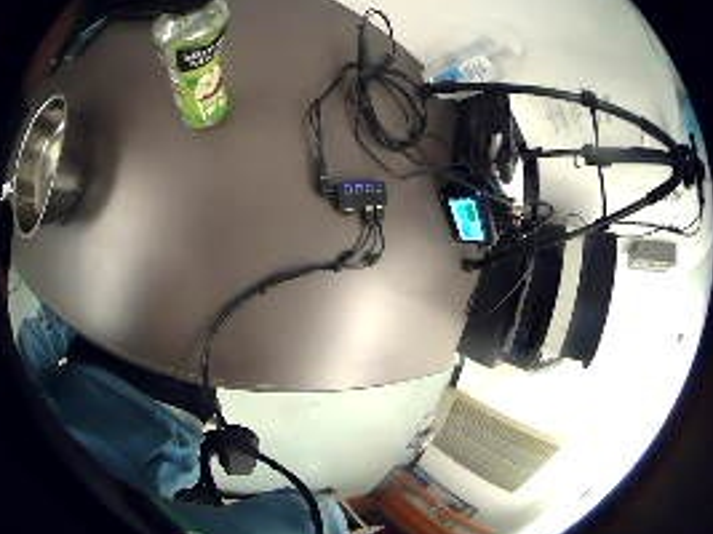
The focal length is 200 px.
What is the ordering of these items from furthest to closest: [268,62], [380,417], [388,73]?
[380,417] → [388,73] → [268,62]

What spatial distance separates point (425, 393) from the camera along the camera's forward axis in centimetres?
169.1

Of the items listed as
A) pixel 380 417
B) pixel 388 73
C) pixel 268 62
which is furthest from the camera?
pixel 380 417

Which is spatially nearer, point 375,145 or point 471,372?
point 375,145

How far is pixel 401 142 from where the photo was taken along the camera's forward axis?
0.964 feet

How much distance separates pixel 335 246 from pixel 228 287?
15.5 centimetres

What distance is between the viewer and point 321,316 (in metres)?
0.30

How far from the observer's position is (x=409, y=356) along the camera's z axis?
15.84 inches

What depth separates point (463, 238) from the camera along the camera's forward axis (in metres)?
0.39

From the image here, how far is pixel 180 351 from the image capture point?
205mm

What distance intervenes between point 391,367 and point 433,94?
22.51 inches

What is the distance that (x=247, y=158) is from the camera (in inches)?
8.14

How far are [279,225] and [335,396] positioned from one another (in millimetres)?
1468

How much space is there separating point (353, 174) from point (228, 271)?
0.22 metres

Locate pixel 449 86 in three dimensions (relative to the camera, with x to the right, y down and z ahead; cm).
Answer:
(18.7, -33.6, 26.7)

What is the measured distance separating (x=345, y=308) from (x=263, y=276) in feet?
0.44

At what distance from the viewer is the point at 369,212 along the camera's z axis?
0.29 meters

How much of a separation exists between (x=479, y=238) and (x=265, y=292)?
382 millimetres

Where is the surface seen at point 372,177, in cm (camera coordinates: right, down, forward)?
(2.6, -13.9, 29.5)

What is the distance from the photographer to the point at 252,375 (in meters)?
0.26

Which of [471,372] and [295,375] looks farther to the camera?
[471,372]

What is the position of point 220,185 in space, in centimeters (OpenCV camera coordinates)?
(-16.5, -9.4, 19.9)

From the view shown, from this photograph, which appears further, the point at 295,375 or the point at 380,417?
the point at 380,417
